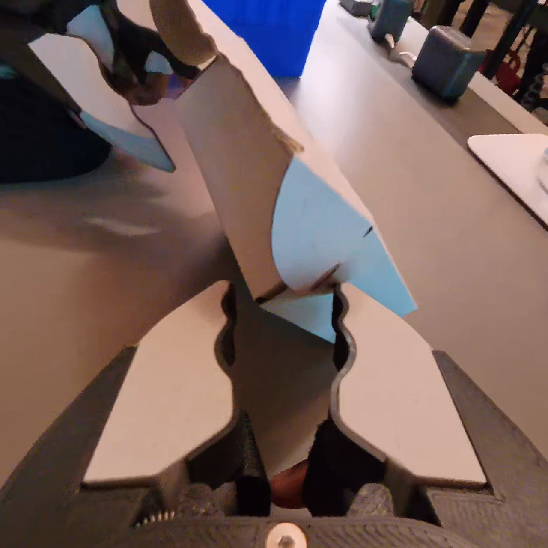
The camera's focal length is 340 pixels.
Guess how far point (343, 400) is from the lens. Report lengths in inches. 2.9
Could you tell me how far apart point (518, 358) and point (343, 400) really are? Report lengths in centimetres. 22.9
